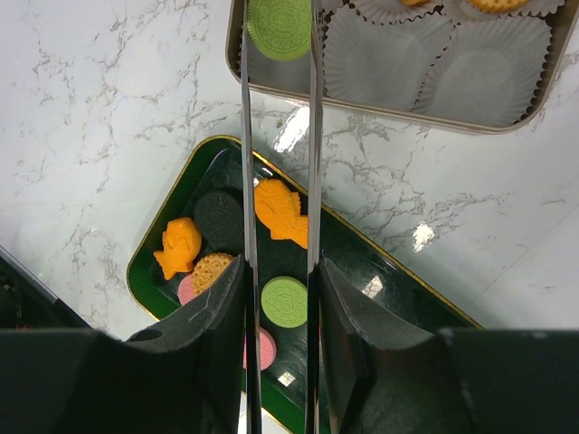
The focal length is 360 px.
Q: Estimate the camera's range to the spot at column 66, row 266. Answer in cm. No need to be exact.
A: Depth: 37 cm.
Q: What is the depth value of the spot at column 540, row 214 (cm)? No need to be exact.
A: Around 24 cm.
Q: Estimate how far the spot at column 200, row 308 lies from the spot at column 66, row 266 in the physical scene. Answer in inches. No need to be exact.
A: They're about 14 in apart.
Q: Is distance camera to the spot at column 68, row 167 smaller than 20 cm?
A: no
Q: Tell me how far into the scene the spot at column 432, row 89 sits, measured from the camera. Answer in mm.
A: Roughly 235 mm.
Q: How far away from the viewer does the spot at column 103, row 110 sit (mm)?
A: About 319 mm.
